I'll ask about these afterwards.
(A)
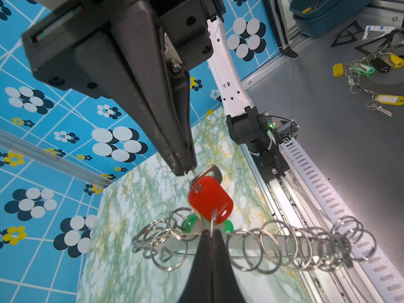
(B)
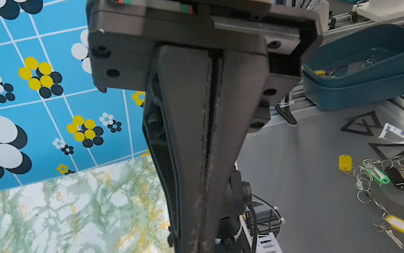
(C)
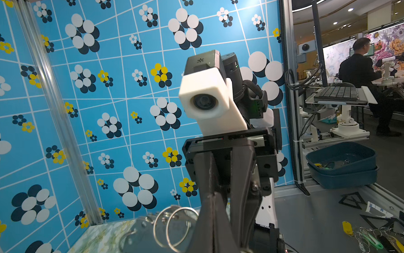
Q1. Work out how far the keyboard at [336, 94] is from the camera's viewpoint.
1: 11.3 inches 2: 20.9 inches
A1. 2

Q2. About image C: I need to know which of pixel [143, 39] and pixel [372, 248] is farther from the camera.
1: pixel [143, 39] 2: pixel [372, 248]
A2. 1

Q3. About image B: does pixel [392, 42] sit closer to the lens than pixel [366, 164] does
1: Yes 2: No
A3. 2

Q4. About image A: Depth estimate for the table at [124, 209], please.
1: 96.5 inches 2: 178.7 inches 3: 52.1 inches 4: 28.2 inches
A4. 4

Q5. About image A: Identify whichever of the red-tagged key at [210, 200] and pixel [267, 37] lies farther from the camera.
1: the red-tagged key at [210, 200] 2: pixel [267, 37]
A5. 2

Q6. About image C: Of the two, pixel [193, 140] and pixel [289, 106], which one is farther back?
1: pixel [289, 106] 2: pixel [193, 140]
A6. 1

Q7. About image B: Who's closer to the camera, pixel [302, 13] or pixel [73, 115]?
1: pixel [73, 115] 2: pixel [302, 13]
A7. 2

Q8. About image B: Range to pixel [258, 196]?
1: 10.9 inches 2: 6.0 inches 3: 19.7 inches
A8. 3

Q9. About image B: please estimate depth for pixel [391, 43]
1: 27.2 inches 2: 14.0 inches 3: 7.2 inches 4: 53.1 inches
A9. 1

